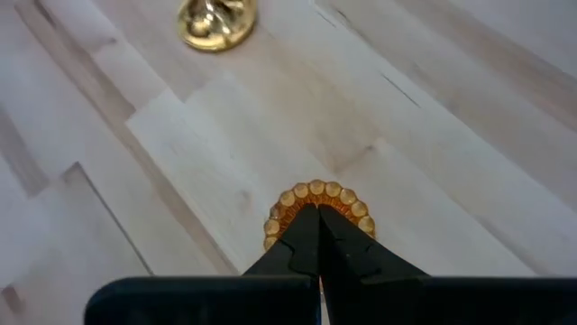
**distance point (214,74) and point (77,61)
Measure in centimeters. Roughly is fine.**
12 centimetres

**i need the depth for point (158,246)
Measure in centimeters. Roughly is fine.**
19 centimetres

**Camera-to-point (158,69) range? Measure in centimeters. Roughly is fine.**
22 centimetres

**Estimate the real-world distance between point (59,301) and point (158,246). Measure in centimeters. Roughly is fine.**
7 centimetres

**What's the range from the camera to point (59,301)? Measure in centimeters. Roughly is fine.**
18 centimetres

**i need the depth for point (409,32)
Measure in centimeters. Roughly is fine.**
21 centimetres

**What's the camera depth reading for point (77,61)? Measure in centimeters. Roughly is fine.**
23 centimetres

